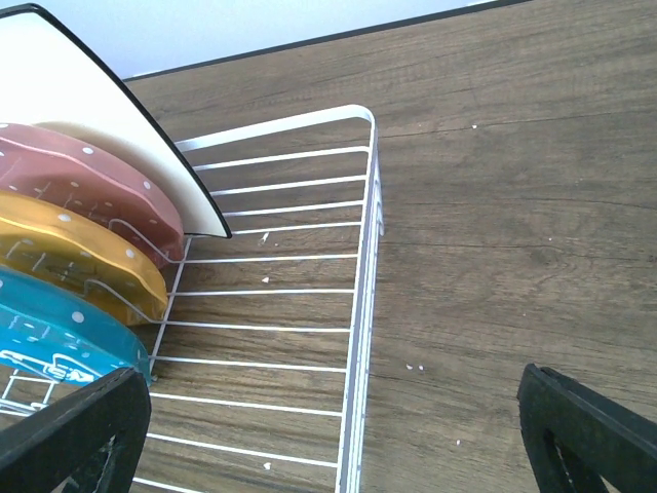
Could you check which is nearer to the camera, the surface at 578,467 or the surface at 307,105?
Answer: The surface at 578,467.
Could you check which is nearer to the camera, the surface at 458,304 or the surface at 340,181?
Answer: The surface at 458,304.
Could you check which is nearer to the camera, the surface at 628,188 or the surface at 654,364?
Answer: The surface at 654,364.
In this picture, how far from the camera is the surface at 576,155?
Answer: 12.6 inches.
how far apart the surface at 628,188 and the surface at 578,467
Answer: 11.5 inches.
